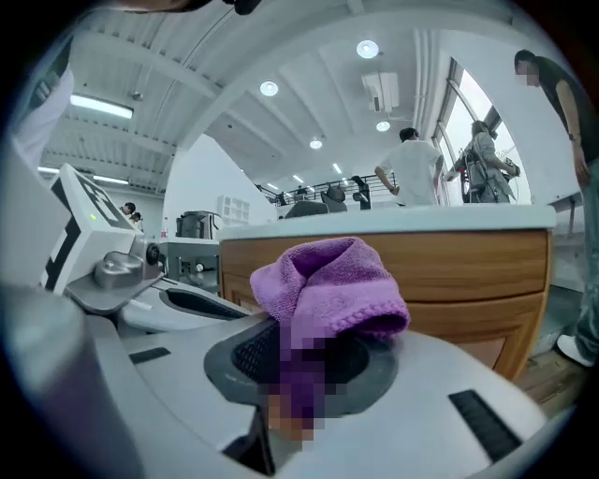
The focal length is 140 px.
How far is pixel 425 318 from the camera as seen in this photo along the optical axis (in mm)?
112

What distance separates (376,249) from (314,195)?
281.93 inches

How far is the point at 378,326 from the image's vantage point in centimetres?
6.3

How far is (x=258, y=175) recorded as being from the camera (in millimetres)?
7582

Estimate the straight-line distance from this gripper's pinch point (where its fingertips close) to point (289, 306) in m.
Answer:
0.03

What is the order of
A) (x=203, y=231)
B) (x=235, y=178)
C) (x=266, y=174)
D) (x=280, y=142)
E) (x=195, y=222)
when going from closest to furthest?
(x=203, y=231) → (x=195, y=222) → (x=235, y=178) → (x=280, y=142) → (x=266, y=174)

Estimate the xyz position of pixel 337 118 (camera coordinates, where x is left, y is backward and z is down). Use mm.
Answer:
(-1459, -4764, -5158)

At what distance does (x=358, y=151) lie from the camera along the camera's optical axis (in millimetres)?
5705

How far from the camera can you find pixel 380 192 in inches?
215.91

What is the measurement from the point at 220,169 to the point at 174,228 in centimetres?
231.3

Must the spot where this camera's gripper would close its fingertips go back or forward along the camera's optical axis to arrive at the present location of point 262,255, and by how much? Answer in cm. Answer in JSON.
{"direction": "forward", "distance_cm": 12.6}

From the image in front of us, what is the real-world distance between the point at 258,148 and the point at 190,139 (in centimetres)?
525.7

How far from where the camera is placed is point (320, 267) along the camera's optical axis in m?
0.10

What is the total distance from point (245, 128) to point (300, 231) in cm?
744.1

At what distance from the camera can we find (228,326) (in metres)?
0.07

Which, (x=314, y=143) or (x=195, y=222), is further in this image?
(x=314, y=143)

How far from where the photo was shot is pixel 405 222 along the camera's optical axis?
129mm

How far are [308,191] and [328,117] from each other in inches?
145.61

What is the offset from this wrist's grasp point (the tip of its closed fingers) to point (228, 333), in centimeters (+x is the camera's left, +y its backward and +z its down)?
(3.3, 4.3, -0.2)

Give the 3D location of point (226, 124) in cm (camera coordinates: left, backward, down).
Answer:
(320.8, -456.5, -491.4)

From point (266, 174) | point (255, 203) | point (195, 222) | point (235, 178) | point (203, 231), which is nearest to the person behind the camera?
point (203, 231)

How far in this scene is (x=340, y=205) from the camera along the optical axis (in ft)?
5.20

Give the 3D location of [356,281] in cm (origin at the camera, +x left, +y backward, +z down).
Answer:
(-3.2, -8.1, 2.5)

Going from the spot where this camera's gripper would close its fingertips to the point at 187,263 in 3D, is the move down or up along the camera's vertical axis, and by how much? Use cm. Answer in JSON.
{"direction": "down", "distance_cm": 13.9}

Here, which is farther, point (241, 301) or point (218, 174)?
point (218, 174)

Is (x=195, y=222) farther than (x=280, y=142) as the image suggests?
No

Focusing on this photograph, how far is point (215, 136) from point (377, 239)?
759.6 cm
